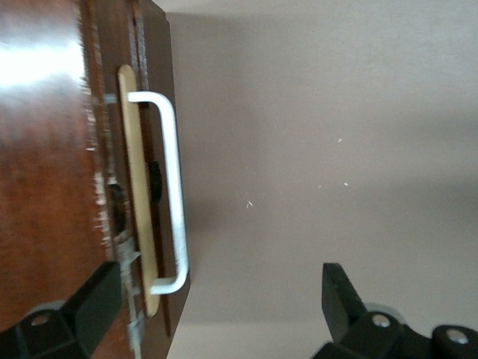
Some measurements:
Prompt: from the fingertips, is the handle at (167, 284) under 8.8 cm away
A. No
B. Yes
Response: A

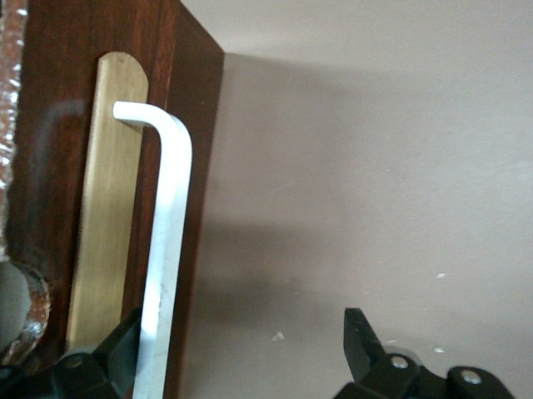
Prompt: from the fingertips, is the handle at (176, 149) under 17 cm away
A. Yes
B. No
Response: A

